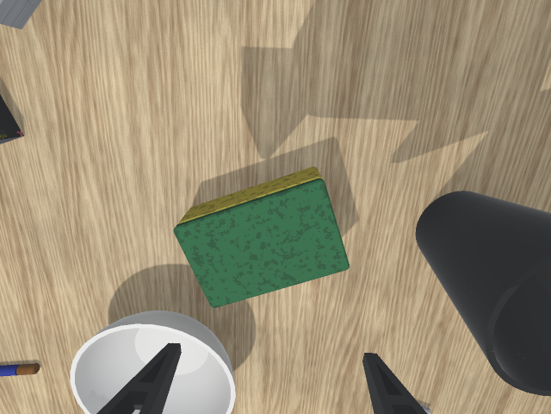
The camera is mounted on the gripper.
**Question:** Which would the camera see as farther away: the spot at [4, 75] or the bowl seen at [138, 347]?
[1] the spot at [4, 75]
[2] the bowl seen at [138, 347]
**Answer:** 2

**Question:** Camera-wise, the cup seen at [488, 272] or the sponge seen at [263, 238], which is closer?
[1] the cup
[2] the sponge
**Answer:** 1

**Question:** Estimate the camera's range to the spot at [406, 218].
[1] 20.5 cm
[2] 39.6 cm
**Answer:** 1

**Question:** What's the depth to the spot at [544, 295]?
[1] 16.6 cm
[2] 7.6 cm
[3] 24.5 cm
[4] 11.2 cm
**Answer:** 1

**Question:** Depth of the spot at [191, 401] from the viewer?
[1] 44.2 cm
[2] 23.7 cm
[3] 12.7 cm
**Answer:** 2

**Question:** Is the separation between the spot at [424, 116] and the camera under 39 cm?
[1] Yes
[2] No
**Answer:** 1

